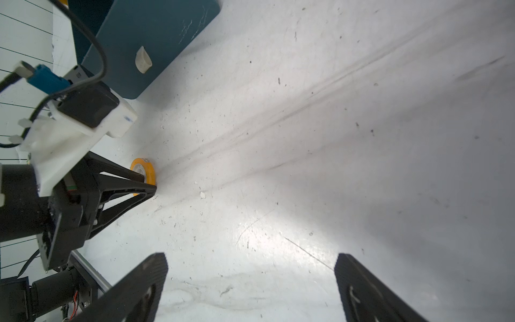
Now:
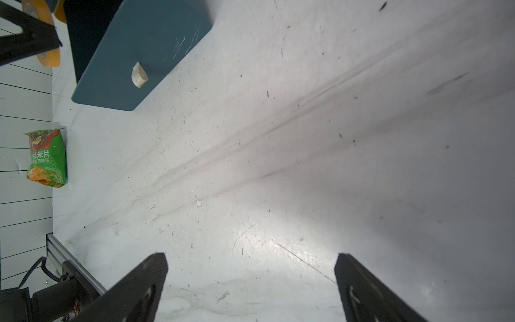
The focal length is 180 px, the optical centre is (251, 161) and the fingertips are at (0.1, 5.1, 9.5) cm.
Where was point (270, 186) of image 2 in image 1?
[279, 178]
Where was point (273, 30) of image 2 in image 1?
[286, 13]
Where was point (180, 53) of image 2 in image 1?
[186, 38]
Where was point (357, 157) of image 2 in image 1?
[374, 148]
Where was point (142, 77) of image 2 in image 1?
[147, 62]
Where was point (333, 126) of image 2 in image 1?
[350, 115]
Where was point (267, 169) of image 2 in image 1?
[276, 160]
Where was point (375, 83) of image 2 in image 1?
[398, 69]
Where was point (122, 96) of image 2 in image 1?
[125, 82]
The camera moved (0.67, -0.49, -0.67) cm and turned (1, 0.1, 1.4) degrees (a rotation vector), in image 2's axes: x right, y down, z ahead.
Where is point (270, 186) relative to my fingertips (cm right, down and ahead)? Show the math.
Same point in image 1: (279, 178)
Lens distortion: small
Corrected for the turn = (279, 178) rotated by (-1, -0.1, -1.4) degrees = (279, 180)
Shift in x = 279 - 270 = 9 px, too small to triangulate
Depth ≈ 15.2 cm
Right of the camera = (x - centre x) × depth / focal length = (270 - 251) × 15.2 / 180 = 1.6 cm
Down from the camera = (y - centre y) × depth / focal length = (186 - 161) × 15.2 / 180 = 2.1 cm
From the fingertips = (right, down, depth) - fingertips = (1.6, 2.1, 15.2) - (0.1, 5.1, 9.5) = (1.5, -3.0, 5.7) cm
Between the fingers? no
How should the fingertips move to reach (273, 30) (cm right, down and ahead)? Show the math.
Same point in image 1: (286, 13)
Lens distortion: small
Corrected for the turn = (286, 13) rotated by (-1, -0.1, -1.4) degrees = (282, 17)
Shift in y = 17 - 30 = -13 px
Pixels from centre = 17 - 161 = -144 px
Depth = (focal length × move down - pixels from centre × move ahead) / shift = (180 × (-0.49) - (-144) × (-0.67)) / (-13) = (-88.2 - 96.48) / (-13) = -184.68 / (-13) = 14.2 cm
Right of the camera ≈ 1.7 cm
Down from the camera ≈ -9.6 cm
From the fingertips = (right, down, depth) - fingertips = (1.7, -9.6, 14.2) - (0.1, 5.1, 9.5) = (1.6, -14.7, 4.7) cm
Between the fingers? no
